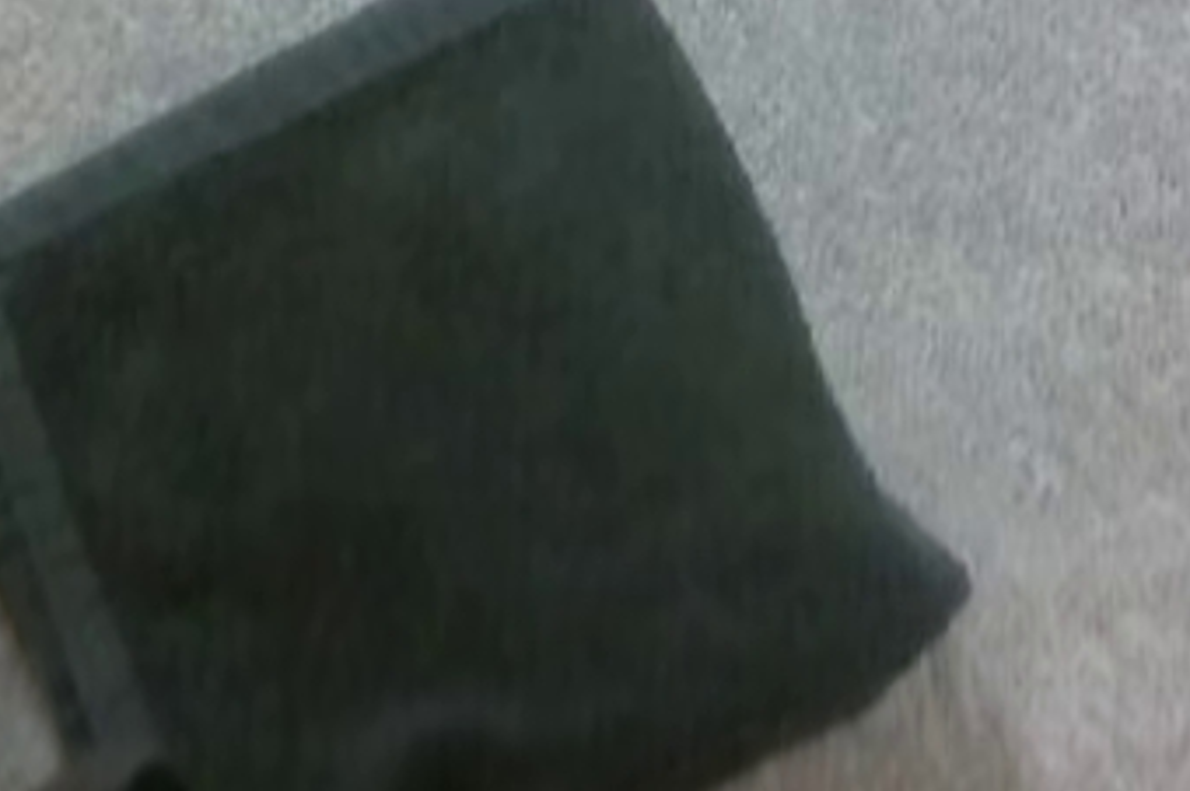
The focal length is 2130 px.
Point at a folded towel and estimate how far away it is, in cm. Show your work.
Location: (428, 474)
Endpoints: (54, 666), (785, 267)
Size in the image = √((785 − 54)² + (666 − 267)²) = 833 px
True size ≈ 13.9 cm
Depth = focal length × true size / size in the image = 2130 × 13.9 / 833 = 35.5 cm
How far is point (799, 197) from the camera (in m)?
0.385
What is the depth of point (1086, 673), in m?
0.363
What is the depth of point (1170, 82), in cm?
38.4
